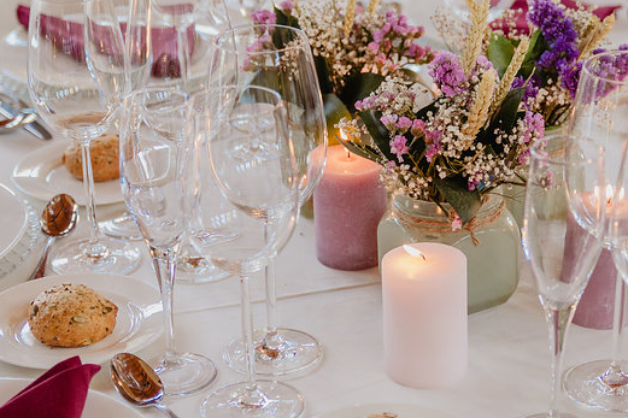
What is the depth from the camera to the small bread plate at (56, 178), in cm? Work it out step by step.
Opposite edges: (12, 172), (119, 179)
Actual size parallel to the image plane ~ 15.8 cm
Size in pixels = sqrt((119 - 12)**2 + (179 - 172)**2) = 107 px
Focal length ~ 1100 px
Distance = focal length * actual size / size in pixels = 1100 * 15.8 / 107 = 162.4 cm
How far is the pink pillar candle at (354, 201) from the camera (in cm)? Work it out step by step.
Opposite edges: (356, 155), (337, 269)
Actual size parallel to the image plane ~ 14.6 cm
Size in pixels = sqrt((356 - 337)**2 + (269 - 155)**2) = 116 px
Distance = focal length * actual size / size in pixels = 1100 * 14.6 / 116 = 138.4 cm
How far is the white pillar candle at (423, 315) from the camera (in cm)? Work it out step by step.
Opposite edges: (424, 242), (423, 388)
Actual size parallel to the image plane ~ 15.2 cm
Size in pixels = sqrt((424 - 423)**2 + (388 - 242)**2) = 146 px
Distance = focal length * actual size / size in pixels = 1100 * 15.2 / 146 = 114.5 cm
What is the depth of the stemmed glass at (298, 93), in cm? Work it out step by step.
Opposite edges: (252, 23), (310, 372)
Actual size parallel to the image plane ~ 35.7 cm
Size in pixels = sqrt((310 - 252)**2 + (372 - 23)**2) = 354 px
Distance = focal length * actual size / size in pixels = 1100 * 35.7 / 354 = 110.9 cm
